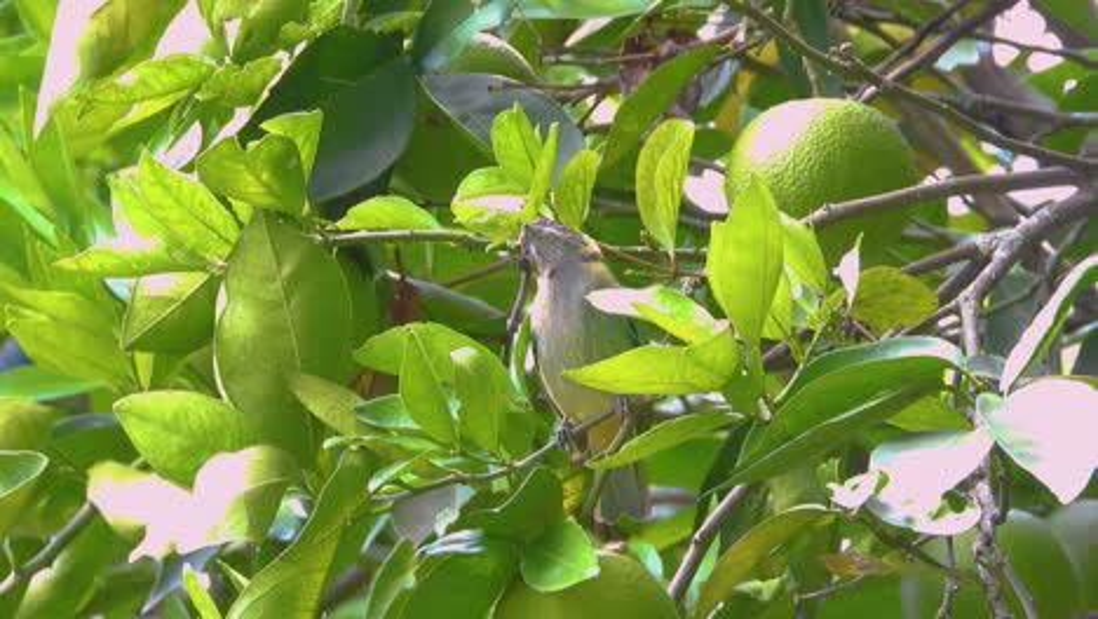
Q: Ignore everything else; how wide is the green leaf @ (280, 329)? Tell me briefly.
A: Around 2.0 inches, I'd say.
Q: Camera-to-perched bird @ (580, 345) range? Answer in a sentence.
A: It's about 50.1 inches away.
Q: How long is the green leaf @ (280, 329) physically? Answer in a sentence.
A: My estimate is 3.4 inches.
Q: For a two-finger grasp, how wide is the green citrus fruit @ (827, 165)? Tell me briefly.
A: 2.9 inches, roughly.
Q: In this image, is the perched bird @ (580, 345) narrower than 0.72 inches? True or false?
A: False.
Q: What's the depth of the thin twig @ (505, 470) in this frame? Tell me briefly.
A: 43.3 inches, roughly.
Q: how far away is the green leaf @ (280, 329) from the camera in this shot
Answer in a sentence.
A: It's roughly 44.9 inches from the lens.
